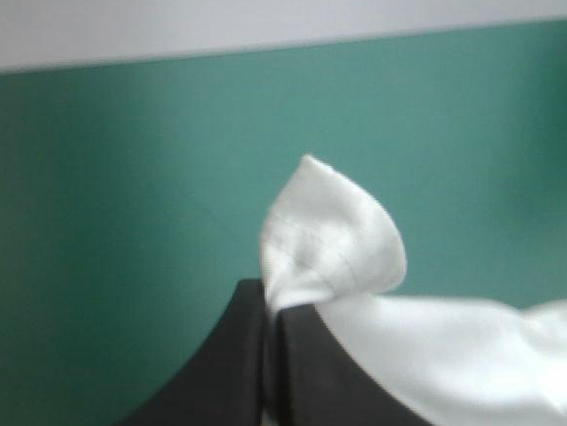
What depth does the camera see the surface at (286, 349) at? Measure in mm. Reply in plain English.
The surface at (286, 349) appears at a camera distance of 87 mm.
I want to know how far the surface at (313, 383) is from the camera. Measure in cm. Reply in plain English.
From the lens, the surface at (313, 383) is about 7.5 cm away.
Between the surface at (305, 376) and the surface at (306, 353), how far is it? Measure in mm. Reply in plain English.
The Euclidean distance from the surface at (306, 353) to the surface at (305, 376) measures 7 mm.
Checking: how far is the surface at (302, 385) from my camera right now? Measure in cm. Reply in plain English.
From the lens, the surface at (302, 385) is about 7.5 cm away.
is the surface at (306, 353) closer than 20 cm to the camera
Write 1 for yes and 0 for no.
1
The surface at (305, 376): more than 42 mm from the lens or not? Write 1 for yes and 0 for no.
1
